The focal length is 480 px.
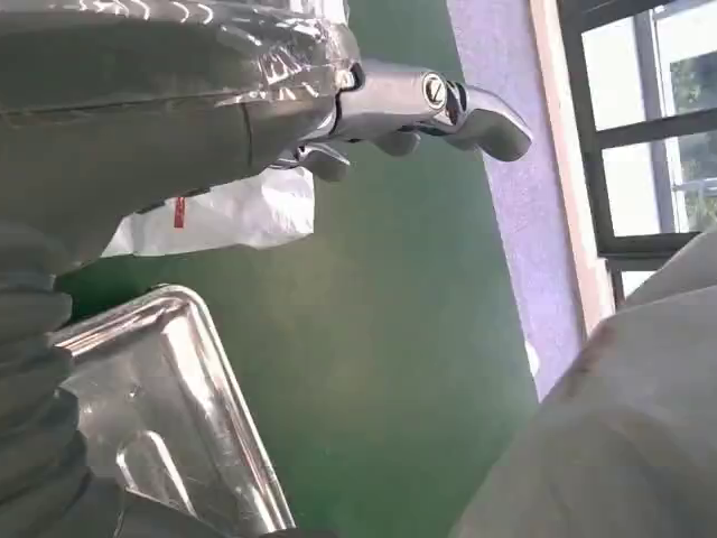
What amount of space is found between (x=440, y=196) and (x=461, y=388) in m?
0.23

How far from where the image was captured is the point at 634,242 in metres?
2.34

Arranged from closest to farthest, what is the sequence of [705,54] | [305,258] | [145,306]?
[145,306] → [305,258] → [705,54]

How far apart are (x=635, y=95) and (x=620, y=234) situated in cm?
69.2

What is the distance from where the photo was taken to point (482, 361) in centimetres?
58.9

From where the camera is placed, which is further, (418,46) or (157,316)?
(418,46)

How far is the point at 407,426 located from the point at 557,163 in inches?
82.69

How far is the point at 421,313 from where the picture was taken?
1.681 ft

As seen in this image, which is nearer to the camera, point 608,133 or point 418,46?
point 418,46

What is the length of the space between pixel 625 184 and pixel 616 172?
7.8 cm

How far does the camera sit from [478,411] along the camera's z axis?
1.898ft

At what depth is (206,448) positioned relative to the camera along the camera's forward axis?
0.906 ft

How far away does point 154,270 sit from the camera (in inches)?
12.70

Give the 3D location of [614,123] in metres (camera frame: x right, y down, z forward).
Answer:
(1.262, -0.717, 2.251)

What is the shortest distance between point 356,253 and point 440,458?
0.842 ft

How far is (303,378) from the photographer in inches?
15.60

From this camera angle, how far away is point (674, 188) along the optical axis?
85.96 inches

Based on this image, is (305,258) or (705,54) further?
(705,54)

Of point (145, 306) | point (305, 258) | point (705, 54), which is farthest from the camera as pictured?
point (705, 54)

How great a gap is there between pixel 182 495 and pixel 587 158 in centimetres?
252.6

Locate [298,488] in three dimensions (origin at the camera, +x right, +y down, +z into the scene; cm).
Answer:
(-4.7, 17.6, 38.9)

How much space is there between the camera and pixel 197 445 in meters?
0.27

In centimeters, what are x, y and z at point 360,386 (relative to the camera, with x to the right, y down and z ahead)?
(0.2, 10.7, 44.2)
